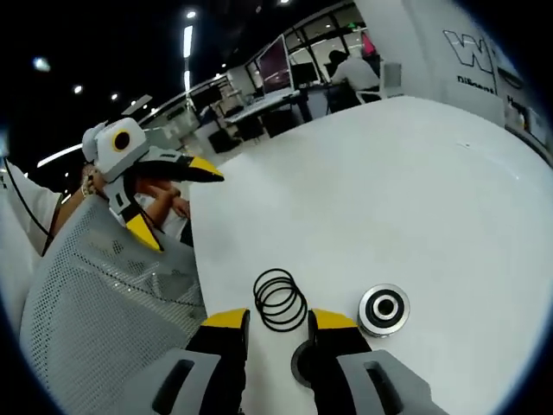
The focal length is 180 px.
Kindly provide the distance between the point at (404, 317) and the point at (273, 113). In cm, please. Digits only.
260.9
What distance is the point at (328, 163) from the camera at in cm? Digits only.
31.7
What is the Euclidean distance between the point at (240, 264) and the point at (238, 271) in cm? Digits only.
1.1
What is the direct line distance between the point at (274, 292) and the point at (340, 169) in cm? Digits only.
22.8
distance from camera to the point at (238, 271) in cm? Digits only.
20.5
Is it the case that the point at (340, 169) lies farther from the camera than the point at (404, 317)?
yes
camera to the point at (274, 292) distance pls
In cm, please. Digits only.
17.2
